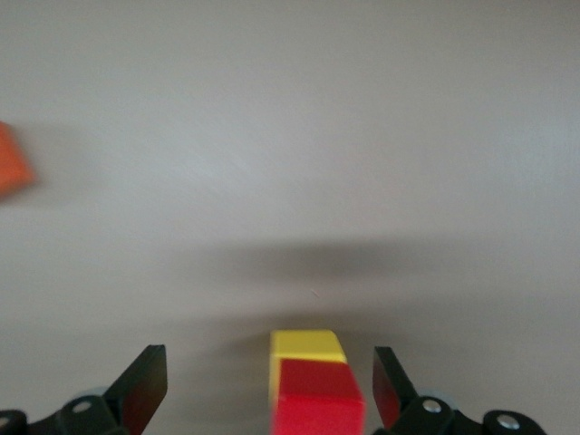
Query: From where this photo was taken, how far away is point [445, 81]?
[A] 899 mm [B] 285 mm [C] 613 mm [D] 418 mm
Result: [B]
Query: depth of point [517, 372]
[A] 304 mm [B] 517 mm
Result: [A]
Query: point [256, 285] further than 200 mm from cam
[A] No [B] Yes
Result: [B]
